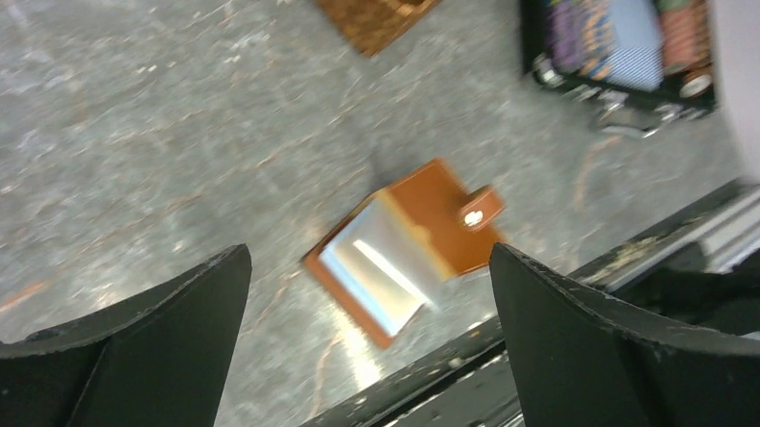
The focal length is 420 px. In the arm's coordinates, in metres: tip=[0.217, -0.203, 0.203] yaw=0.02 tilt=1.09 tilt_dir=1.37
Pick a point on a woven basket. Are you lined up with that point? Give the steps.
Woven basket: pixel (373, 2)
Going straight down, the gripper lands at: (276, 264)
Error right in the image ≈ 0.051 m
Error up in the image ≈ 0.192 m
Image right, in the arm's axes = (cos(yaw), sin(yaw)) = (cos(0.02), sin(0.02)) = (1.000, 0.020)
Image up, in the arm's axes = (-sin(yaw), cos(yaw)) = (-0.020, 1.000)
Move = error right · image right + error up · image up = 0.051 · (1.000, 0.020) + 0.192 · (-0.020, 1.000) = (0.047, 0.193) m
Target = tip + move = (0.217, -0.203) + (0.047, 0.193) = (0.264, -0.010) m
Length of the move = √(0.047² + 0.193²) = 0.199 m
Lined up (within 0.02 m)? 0.199 ≥ 0.02, so no
